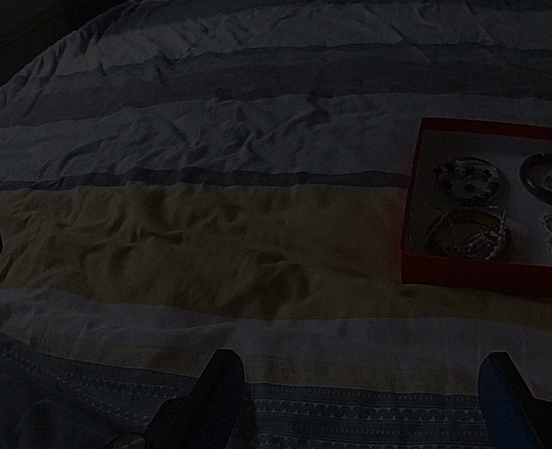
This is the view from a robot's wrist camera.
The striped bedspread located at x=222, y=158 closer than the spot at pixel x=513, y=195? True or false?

false

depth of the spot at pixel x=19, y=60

Looking through the camera, the spot at pixel x=19, y=60 is about 170.5 centimetres away.

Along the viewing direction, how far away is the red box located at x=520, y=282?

The camera's distance to the red box located at x=520, y=282 comes out to 29.6 centimetres.

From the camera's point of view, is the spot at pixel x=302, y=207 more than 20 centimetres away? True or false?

true

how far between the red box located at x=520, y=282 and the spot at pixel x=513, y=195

The red box located at x=520, y=282 and the spot at pixel x=513, y=195 are 13.0 centimetres apart.

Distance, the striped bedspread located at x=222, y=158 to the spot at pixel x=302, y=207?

The spot at pixel x=302, y=207 lies at a distance from the striped bedspread located at x=222, y=158 of about 14.4 centimetres.

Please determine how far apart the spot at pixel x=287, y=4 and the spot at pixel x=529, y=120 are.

From the spot at pixel x=287, y=4 to the spot at pixel x=529, y=120 it is 81.9 centimetres.

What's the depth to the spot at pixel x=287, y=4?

The picture puts the spot at pixel x=287, y=4 at a depth of 108.4 centimetres.

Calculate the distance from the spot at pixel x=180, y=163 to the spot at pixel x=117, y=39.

The distance from the spot at pixel x=180, y=163 to the spot at pixel x=117, y=39 is 85.9 centimetres.

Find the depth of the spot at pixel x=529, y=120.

The spot at pixel x=529, y=120 lies at roughly 47.1 centimetres from the camera.

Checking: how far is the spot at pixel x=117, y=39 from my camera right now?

The spot at pixel x=117, y=39 sits 116.0 centimetres from the camera.

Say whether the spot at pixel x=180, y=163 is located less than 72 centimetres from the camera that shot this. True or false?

true

